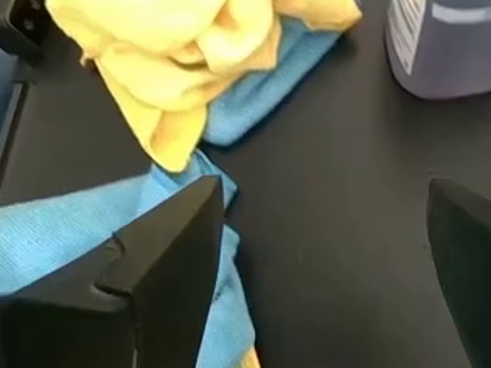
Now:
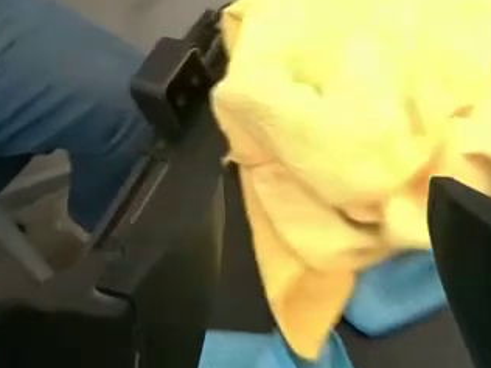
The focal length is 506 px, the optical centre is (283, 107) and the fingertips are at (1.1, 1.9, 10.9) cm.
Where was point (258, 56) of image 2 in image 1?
out of view
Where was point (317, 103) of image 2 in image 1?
out of view
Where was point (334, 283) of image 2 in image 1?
[190, 118]
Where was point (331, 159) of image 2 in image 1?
[149, 20]
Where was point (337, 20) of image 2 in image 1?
out of view
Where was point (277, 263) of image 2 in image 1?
[141, 118]
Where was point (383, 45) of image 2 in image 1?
out of view
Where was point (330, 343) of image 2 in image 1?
[195, 158]
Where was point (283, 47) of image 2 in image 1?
out of view
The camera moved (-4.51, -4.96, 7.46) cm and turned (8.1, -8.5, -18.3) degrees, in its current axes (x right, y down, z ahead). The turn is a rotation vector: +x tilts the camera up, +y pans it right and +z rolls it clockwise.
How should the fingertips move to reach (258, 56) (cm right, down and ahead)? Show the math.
In image 1: out of view, so can't triangulate
Depth by eye ≈ 31.7 cm
Right of the camera = (x − centre x) × depth ÷ focal length = (258 − 283) × 31.7 ÷ 506 = -1.6 cm
Down from the camera = (y − centre y) × depth ÷ focal length = (56 − 107) × 31.7 ÷ 506 = -3.2 cm
Offset = (right, down, depth) − fingertips = (-1.6, -3.2, 31.7) − (1.1, 1.9, 10.9) = (-2.7, -5.1, 20.8) cm
Between the fingers? no
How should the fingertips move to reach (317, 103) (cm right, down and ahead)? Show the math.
In image 1: out of view, so can't triangulate
Depth by eye ≈ 24.6 cm
Right of the camera = (x − centre x) × depth ÷ focal length = (317 − 283) × 24.6 ÷ 506 = 1.7 cm
Down from the camera = (y − centre y) × depth ÷ focal length = (103 − 107) × 24.6 ÷ 506 = -0.2 cm
Offset = (right, down, depth) − fingertips = (1.7, -0.2, 24.6) − (1.1, 1.9, 10.9) = (0.6, -2.1, 13.7) cm
Between the fingers? no
